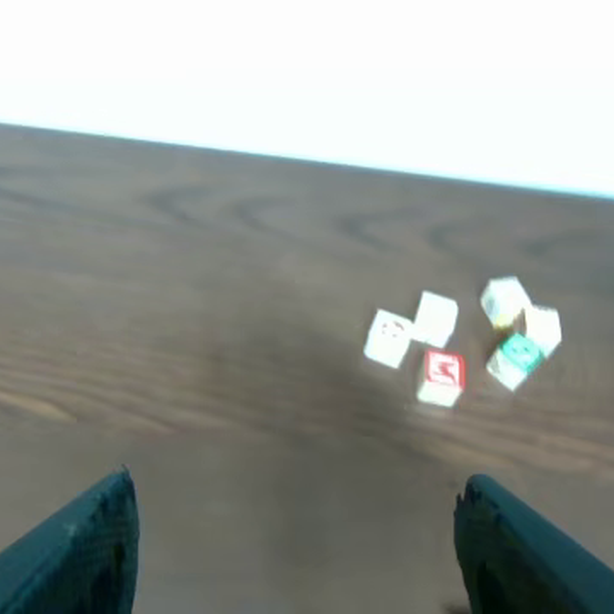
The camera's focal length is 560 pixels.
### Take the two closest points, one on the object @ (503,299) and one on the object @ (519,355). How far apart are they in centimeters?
2.7

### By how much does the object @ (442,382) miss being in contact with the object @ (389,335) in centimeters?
1.5

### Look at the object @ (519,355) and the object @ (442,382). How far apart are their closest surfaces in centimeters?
3.5

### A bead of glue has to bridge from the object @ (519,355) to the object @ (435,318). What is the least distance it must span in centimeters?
3.8

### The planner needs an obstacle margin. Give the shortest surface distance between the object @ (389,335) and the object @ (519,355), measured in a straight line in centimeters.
7.2

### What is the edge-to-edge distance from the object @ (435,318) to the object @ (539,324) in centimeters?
5.6

